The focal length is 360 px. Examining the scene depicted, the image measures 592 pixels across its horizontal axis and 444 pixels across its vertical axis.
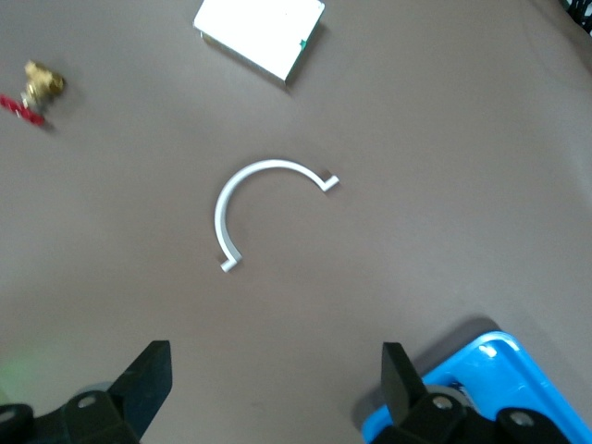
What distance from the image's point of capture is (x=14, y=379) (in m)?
0.552

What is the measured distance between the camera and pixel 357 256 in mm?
512

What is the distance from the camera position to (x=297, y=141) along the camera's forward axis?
19.24 inches

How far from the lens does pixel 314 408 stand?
1.809 feet

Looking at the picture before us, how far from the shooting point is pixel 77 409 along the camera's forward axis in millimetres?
101

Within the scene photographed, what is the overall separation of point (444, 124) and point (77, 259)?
1.820 ft

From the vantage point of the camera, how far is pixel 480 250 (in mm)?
508

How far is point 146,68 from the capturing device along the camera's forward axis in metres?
0.477

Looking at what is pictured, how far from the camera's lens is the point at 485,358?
21.01 inches

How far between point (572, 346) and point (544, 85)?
379mm

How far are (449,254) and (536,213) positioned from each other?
0.134 metres

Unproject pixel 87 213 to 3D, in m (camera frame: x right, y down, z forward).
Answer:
(-0.303, -0.018, 0.510)

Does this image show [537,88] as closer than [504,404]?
Yes

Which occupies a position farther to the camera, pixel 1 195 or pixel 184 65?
pixel 1 195

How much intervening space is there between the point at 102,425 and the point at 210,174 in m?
0.431

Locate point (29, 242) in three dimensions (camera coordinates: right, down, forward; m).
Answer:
(-0.394, 0.025, 0.518)

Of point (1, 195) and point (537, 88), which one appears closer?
point (537, 88)

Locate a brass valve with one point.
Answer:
(38, 89)
